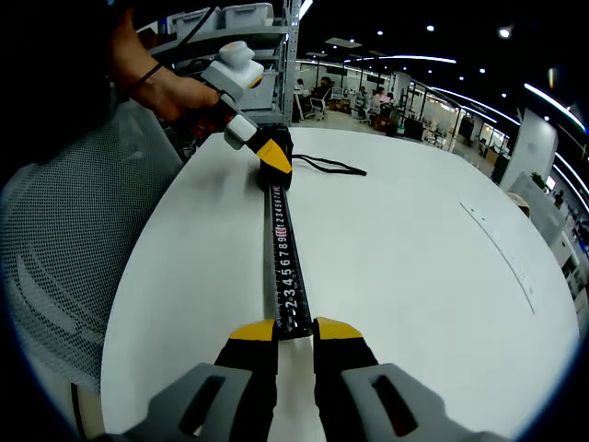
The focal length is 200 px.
Q1. Please tell me the depth of the spot at pixel [391, 354] as seen from the camera.
(A) 12.0 centimetres (B) 19.2 centimetres
A1. A

Q2. Let me know the depth of the blade at [284, 266].
(A) 15.0 centimetres (B) 7.8 centimetres (C) 4.1 centimetres
A2. A

Q3. Please give distance of the case at [271, 175] from the blade at [284, 266].
(A) 15.1 centimetres (B) 26.8 centimetres
A3. A

Q4. quick q: the spot at pixel [183, 312] farther from cam than the case at [271, 175]?
(A) No (B) Yes
A4. A

Q5. Which sits in front relative to the camera, the spot at pixel [182, 291] or the spot at pixel [270, 96]?
(A) the spot at pixel [270, 96] (B) the spot at pixel [182, 291]
A5. B

Q6. What's farther from the viewpoint: the spot at pixel [180, 226] or the spot at pixel [341, 71]?
(A) the spot at pixel [180, 226] (B) the spot at pixel [341, 71]
A6. B

Q7. If you measured straight from the spot at pixel [183, 312] to the spot at pixel [270, 96] with a ruler, what would you get?
(A) 124.8 centimetres (B) 194.2 centimetres (C) 51.5 centimetres (D) 80.2 centimetres
A7. A

Q8. What's the distance to the spot at pixel [389, 183] from the camera position?
(A) 23.2 centimetres (B) 32.8 centimetres
A8. B

